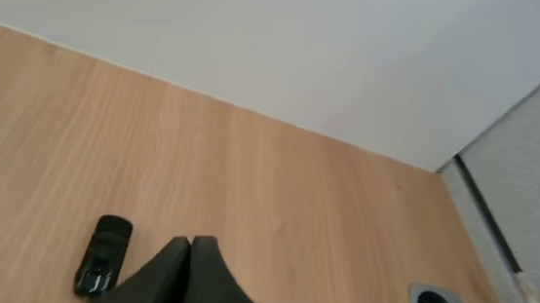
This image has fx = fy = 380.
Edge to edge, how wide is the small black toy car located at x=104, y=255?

about 2.8 cm

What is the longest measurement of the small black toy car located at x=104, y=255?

about 6.2 cm

